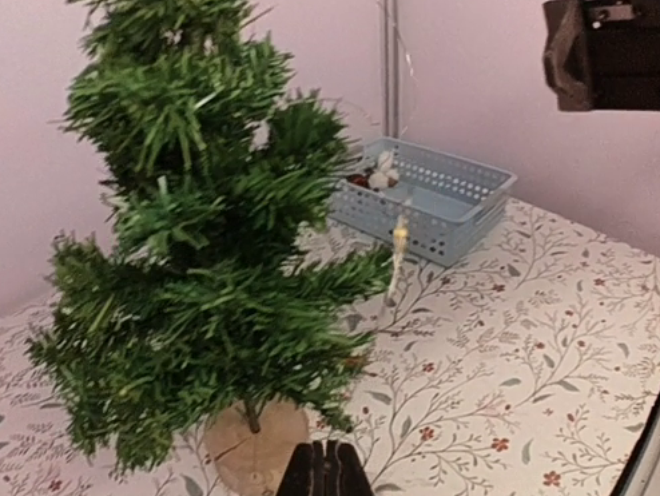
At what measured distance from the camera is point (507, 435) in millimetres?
402

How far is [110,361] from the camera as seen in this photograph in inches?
7.17

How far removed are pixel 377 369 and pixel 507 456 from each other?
0.171m

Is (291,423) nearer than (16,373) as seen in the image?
Yes

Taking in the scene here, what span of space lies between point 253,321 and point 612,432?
1.357 feet

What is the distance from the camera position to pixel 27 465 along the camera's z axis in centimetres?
37.0

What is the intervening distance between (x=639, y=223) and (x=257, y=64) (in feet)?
2.472

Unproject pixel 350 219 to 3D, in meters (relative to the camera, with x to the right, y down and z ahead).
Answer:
(0.033, -0.045, 0.736)

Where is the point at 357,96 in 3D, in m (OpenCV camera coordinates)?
(0.060, -0.327, 0.950)

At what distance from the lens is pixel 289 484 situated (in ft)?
0.245

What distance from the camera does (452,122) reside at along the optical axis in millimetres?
921

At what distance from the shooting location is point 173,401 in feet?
0.595

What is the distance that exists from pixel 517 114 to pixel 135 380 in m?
0.823

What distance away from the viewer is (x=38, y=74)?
0.510m

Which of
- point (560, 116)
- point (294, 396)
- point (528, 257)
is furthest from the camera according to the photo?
point (560, 116)

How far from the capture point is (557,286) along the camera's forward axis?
589mm

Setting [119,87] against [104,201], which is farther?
[104,201]

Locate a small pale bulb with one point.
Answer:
(400, 234)
